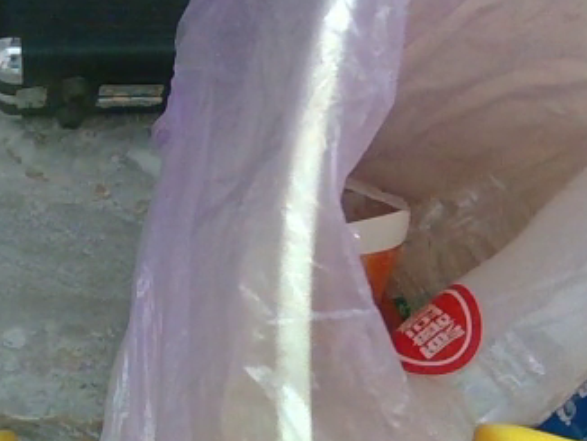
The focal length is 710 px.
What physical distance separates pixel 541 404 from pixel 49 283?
225 mm

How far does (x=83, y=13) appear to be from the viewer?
1.027 ft

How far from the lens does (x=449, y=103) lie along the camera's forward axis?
0.264 meters

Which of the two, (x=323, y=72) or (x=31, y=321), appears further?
(x=31, y=321)

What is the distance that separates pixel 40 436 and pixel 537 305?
0.223m

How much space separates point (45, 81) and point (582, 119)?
22.1 cm

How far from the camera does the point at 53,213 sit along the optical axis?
34.7cm

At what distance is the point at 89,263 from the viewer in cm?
34.7

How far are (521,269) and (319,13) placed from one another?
0.181 metres

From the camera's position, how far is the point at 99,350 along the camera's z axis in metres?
0.338

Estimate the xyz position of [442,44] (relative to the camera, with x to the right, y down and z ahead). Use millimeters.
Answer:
(48, -58, 235)

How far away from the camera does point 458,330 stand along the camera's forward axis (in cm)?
23.2

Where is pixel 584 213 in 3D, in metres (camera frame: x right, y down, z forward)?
(0.098, -0.003, 0.248)

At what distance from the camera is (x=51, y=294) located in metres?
0.336

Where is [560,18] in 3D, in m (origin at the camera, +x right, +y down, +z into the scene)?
(0.082, -0.062, 0.223)

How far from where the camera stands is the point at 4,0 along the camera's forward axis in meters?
0.303

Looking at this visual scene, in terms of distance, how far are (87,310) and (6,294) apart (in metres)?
0.039

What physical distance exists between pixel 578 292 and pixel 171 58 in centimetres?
19.9

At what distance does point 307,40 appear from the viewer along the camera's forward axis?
0.260 ft
